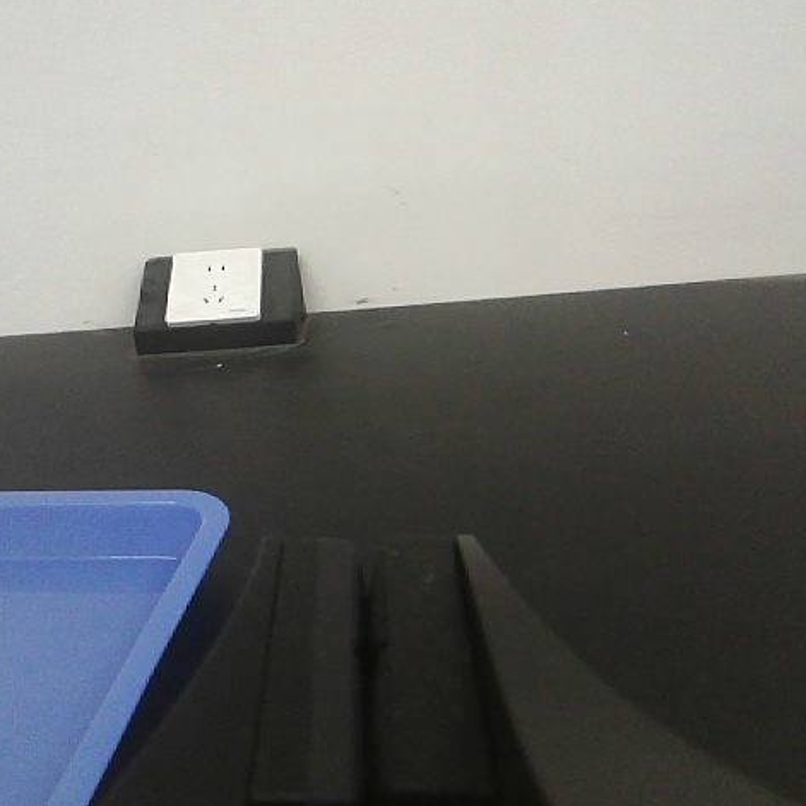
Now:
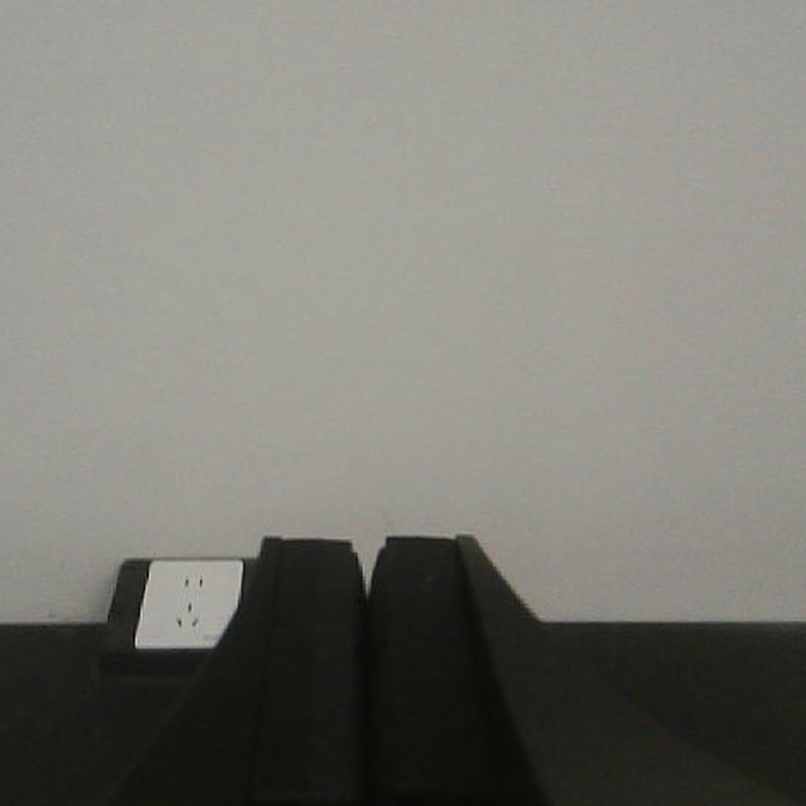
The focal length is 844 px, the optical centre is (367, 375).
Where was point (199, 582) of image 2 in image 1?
[221, 268]
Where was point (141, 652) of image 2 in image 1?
[172, 328]
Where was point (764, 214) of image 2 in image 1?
out of view
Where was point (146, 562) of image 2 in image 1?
[168, 257]
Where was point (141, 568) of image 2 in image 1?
[164, 263]
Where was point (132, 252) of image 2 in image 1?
out of view
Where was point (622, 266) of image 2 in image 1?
out of view
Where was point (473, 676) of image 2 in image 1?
on the gripper
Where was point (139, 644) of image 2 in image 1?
[170, 321]
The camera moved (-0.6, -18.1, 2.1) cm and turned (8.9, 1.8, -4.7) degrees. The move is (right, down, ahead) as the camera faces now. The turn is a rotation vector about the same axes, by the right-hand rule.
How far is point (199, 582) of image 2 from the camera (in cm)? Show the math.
Same point in image 1: (221, 268)
Lens distortion: small
Corrected for the turn = (221, 268) rotated by (-8.9, -1.8, 4.7) degrees = (199, 387)
Parallax in y = 387 - 582 = -195 px
Pixels from centre = 387 - 375 = 12 px
Depth = (focal length * move down - pixels from centre * move ahead) / parallax = (844 * (-18.1) - 12 * 2.1) / (-195) = (-15276.4 - 25.2) / (-195) = -15301.6 / (-195) = 78.5 cm
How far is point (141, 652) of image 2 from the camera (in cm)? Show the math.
Same point in image 1: (172, 328)
Lens distortion: small
Corrected for the turn = (172, 328) rotated by (-8.9, -1.8, 4.7) degrees = (143, 442)
Parallax in y = 442 - 652 = -210 px
Pixels from centre = 442 - 375 = 67 px
Depth = (focal length * move down - pixels from centre * move ahead) / parallax = (844 * (-18.1) - 67 * 2.1) / (-210) = (-15276.4 - 140.7) / (-210) = -15417.1 / (-210) = 73.4 cm
